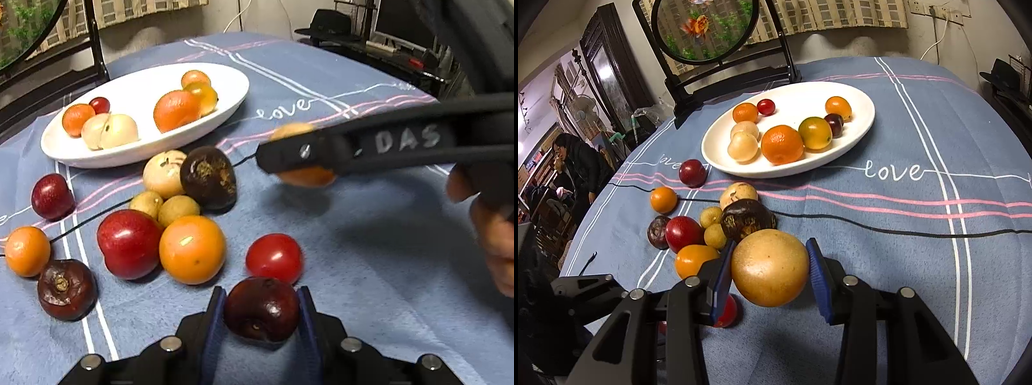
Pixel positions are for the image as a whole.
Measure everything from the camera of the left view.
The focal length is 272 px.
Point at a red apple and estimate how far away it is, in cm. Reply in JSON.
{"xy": [128, 244], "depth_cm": 13.4}
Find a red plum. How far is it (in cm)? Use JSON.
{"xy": [53, 197], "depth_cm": 17.1}
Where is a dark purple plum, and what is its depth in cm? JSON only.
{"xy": [261, 314], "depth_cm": 10.6}
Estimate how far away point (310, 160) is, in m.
0.121
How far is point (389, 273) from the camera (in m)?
0.151
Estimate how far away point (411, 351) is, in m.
0.117
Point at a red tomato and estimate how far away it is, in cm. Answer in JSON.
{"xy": [273, 257], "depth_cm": 13.9}
